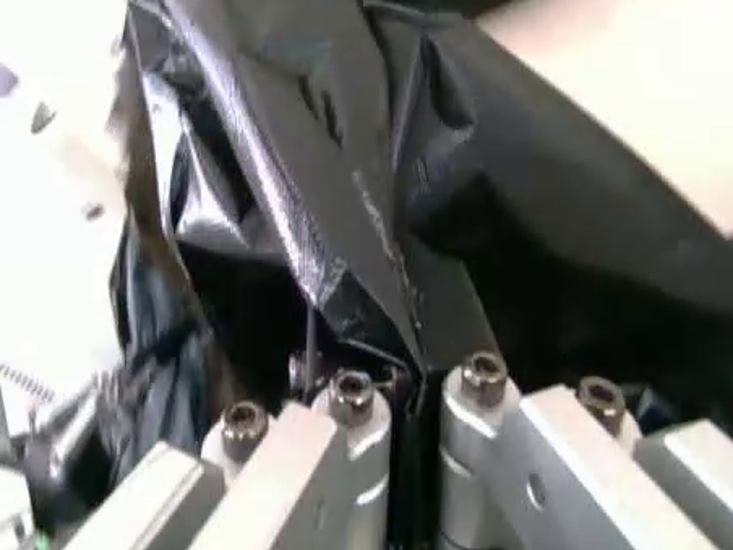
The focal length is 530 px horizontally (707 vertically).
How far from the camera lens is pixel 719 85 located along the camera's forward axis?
0.497 metres

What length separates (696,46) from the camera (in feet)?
1.555

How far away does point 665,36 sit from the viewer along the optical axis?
47.3 cm

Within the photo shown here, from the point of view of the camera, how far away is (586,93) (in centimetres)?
52.9

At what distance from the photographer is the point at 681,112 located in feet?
1.724

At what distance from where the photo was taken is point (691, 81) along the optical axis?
0.499m
